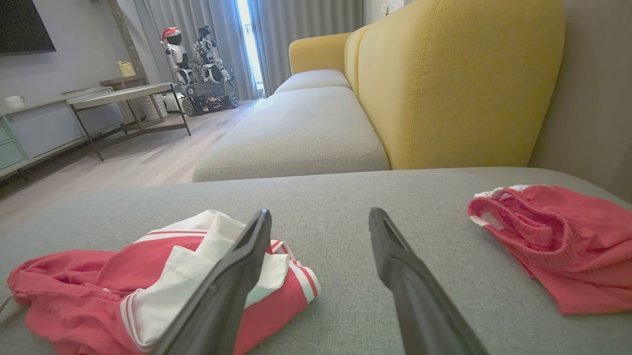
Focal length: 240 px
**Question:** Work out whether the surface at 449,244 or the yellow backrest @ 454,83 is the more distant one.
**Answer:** Probably the yellow backrest @ 454,83.

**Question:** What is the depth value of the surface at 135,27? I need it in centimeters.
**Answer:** I'd say 301.8 cm.

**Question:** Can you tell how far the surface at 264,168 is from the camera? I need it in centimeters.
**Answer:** Maybe 65.1 cm.

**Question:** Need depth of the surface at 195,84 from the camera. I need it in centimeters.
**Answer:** Maybe 305.5 cm.

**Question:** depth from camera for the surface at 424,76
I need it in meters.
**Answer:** About 0.486 m from the camera.

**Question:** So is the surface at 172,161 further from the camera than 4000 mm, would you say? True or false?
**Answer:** false

